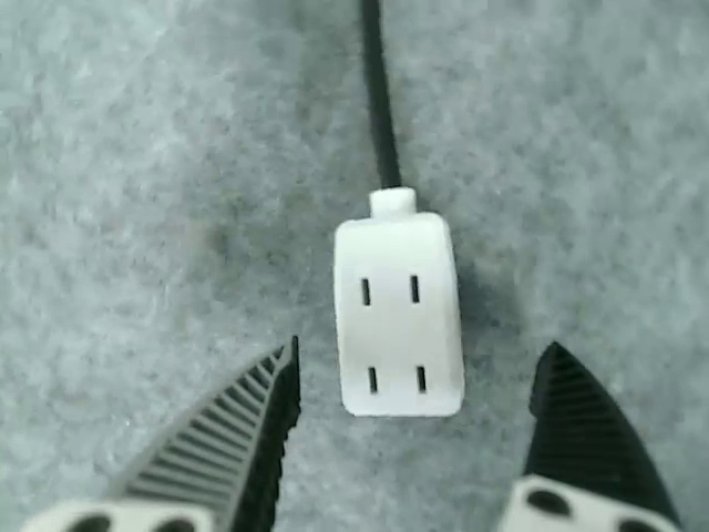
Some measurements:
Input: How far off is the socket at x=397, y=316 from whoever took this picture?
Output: The camera is 114 mm from the socket at x=397, y=316.
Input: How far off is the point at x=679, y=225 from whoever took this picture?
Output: The camera is 120 mm from the point at x=679, y=225.
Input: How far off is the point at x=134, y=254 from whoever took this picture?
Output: The camera is 162 mm from the point at x=134, y=254.
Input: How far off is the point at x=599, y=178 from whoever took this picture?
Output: The camera is 124 mm from the point at x=599, y=178.
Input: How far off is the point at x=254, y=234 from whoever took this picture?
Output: The camera is 150 mm from the point at x=254, y=234.
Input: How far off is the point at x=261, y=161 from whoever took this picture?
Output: The camera is 146 mm from the point at x=261, y=161.
